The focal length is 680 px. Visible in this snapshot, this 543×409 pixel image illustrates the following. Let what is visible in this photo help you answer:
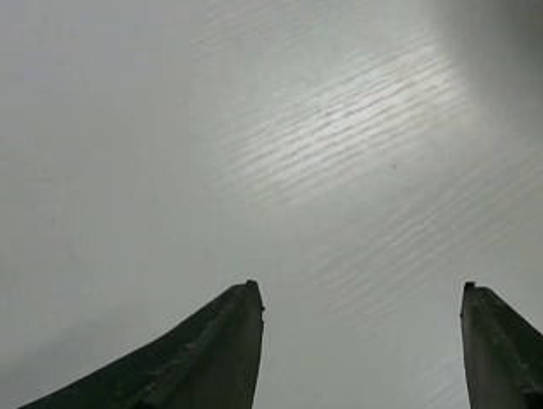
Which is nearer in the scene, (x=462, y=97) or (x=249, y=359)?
(x=249, y=359)

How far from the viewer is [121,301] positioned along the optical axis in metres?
0.29

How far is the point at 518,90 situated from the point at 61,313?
23.0cm

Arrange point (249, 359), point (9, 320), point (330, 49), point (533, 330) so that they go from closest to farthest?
1. point (533, 330)
2. point (249, 359)
3. point (9, 320)
4. point (330, 49)

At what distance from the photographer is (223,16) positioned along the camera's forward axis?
0.30m

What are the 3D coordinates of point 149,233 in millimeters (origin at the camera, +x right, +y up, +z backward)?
(-49, -12, -292)

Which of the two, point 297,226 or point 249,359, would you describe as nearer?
point 249,359

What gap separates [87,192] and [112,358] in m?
0.07

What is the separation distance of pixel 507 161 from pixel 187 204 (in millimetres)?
153

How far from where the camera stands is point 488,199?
31.6 cm

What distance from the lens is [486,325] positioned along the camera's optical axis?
11.4 cm

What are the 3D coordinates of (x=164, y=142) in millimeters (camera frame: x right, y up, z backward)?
(-43, 26, -295)

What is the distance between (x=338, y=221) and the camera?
304 millimetres

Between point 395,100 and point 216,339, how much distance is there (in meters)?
0.21

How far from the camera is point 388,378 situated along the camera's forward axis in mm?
305

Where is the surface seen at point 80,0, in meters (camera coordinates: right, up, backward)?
(-0.076, 0.082, -0.292)

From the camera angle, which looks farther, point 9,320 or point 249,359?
point 9,320

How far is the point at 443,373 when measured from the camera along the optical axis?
309mm

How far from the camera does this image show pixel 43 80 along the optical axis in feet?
0.95

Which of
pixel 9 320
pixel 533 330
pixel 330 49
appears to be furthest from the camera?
pixel 330 49

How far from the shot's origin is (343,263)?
0.997ft

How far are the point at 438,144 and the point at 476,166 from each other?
22mm
